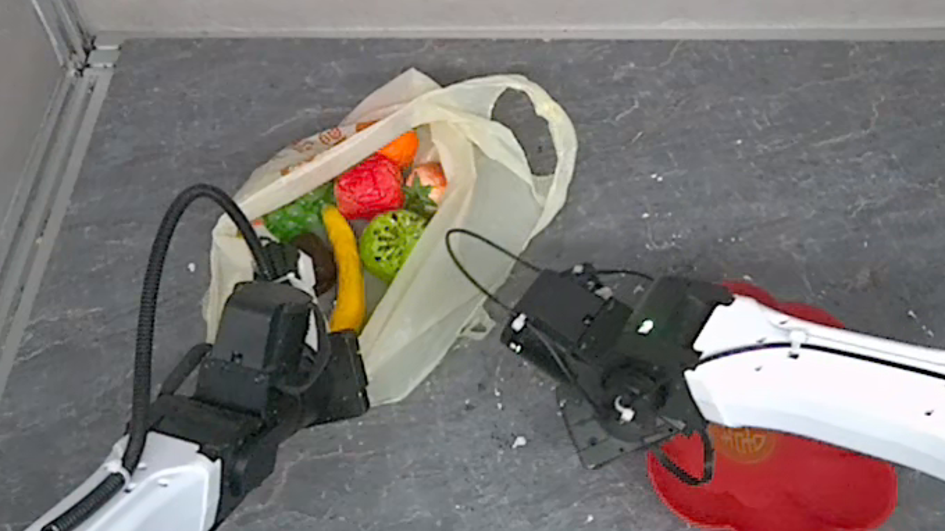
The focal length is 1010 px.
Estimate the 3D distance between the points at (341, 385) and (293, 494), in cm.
15.4
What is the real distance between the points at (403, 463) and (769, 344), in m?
0.450
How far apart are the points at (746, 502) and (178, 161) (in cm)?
68.3
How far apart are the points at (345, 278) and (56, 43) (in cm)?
52.4
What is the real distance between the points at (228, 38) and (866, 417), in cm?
92.0
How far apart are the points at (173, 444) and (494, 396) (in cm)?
38.3
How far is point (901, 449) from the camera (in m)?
0.524
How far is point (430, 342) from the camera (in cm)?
92.6
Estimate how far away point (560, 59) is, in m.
1.213
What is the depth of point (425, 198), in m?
1.031
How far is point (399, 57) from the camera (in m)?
1.213
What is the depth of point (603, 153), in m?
1.123
